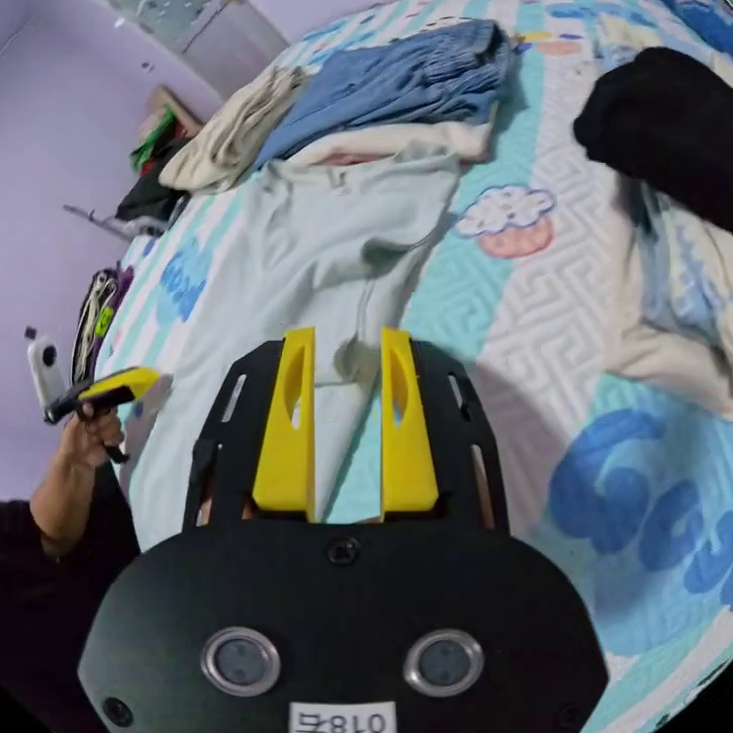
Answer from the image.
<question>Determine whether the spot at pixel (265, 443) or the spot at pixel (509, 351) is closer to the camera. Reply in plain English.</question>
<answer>Checking the spot at pixel (265, 443) against the spot at pixel (509, 351), the one with less depth is the spot at pixel (265, 443).</answer>
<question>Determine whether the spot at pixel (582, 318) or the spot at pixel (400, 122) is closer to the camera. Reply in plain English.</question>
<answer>Checking the spot at pixel (582, 318) against the spot at pixel (400, 122), the one with less depth is the spot at pixel (582, 318).</answer>
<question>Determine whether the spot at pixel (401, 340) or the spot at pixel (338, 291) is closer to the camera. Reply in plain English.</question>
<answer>Checking the spot at pixel (401, 340) against the spot at pixel (338, 291), the one with less depth is the spot at pixel (401, 340).</answer>
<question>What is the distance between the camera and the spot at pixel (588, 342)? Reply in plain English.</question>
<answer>The spot at pixel (588, 342) sits 14.9cm from the camera.</answer>
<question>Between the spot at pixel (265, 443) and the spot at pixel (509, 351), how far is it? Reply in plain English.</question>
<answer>The 3D distance between the spot at pixel (509, 351) and the spot at pixel (265, 443) comes to 15.7cm.</answer>
